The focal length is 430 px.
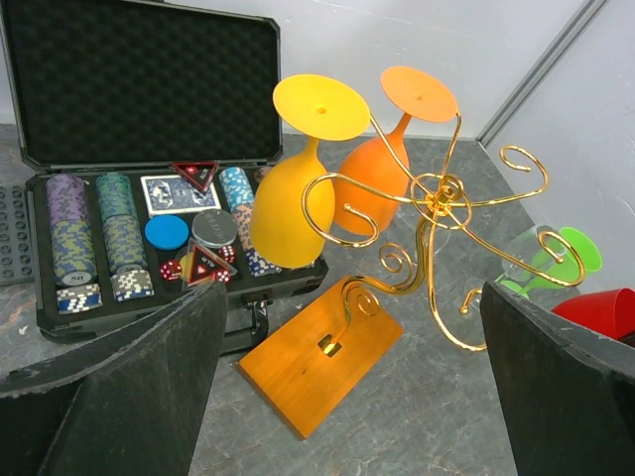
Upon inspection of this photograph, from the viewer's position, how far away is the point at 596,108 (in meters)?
0.81

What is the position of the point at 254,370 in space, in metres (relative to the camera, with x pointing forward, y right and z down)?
(0.521, -0.074, 0.158)

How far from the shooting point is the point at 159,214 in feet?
1.85

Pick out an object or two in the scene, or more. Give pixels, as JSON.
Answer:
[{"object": "orange wine glass", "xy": [379, 165]}, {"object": "yellow wine glass", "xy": [294, 203]}]

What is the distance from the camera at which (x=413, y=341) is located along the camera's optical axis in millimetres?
637

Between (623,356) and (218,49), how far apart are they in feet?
2.13

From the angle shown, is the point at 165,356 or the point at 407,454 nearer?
the point at 165,356

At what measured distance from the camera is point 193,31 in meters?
0.60

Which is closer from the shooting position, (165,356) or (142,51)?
(165,356)

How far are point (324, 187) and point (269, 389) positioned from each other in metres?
0.27

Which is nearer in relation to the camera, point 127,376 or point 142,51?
point 127,376

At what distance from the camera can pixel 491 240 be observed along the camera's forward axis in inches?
32.80

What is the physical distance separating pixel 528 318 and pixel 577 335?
0.01 m

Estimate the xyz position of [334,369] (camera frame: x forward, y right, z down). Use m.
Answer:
(0.553, 0.024, 0.170)

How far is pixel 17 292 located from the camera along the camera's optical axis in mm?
515

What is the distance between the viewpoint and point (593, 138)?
0.82 meters

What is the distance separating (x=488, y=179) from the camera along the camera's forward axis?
95.3 centimetres

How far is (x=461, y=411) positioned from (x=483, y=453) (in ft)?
0.20
